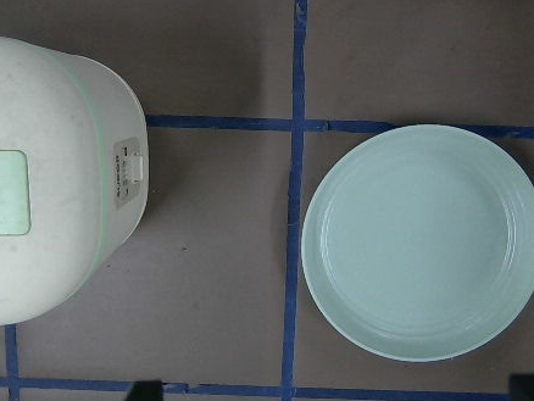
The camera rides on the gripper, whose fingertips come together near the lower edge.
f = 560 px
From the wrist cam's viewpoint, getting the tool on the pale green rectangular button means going up.
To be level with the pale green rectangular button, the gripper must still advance 13.8 cm.
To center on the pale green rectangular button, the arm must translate left.
